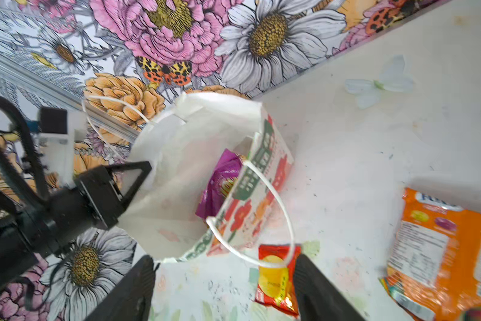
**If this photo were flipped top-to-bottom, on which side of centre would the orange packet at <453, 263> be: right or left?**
right

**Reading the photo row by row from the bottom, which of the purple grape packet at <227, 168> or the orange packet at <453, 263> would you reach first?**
the orange packet

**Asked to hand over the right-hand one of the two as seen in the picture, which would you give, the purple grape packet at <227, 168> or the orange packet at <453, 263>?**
the orange packet

